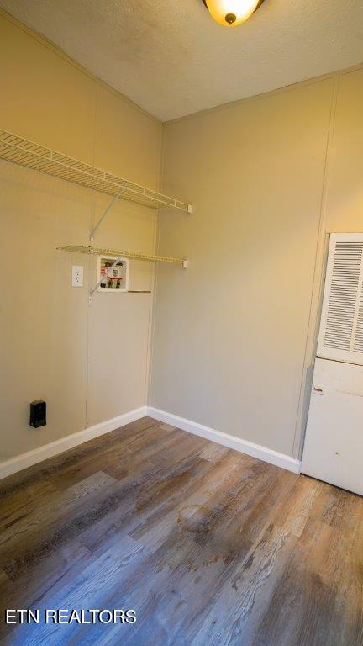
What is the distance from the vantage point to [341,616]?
1238mm

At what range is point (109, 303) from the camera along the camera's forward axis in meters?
2.43

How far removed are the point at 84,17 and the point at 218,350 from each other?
2.10m

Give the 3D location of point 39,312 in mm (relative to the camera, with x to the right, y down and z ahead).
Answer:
(-890, -66, 1985)

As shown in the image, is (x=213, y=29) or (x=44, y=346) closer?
(x=213, y=29)

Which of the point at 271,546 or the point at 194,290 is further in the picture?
the point at 194,290

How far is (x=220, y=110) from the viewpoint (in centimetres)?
234

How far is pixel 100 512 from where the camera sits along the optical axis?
169cm

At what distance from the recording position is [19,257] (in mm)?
1839

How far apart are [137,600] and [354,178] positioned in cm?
236

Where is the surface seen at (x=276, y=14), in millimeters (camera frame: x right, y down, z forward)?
(453, -1462, 1509)

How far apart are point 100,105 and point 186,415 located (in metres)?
2.39

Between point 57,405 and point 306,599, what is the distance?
1709 millimetres

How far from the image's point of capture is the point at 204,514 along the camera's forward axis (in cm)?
174

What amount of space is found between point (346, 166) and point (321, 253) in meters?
0.51

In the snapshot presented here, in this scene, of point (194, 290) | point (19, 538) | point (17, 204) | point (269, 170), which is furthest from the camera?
point (194, 290)

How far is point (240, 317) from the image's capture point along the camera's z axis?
234 cm

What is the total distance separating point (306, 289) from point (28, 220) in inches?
69.0

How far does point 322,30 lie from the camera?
1.58 meters

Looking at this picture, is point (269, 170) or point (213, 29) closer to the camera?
point (213, 29)

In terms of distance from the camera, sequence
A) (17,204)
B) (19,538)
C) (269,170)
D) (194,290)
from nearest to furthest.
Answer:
(19,538) → (17,204) → (269,170) → (194,290)

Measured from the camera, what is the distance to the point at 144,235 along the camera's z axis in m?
2.65

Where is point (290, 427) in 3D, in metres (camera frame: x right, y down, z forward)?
(0.75, 0.72, 2.18)
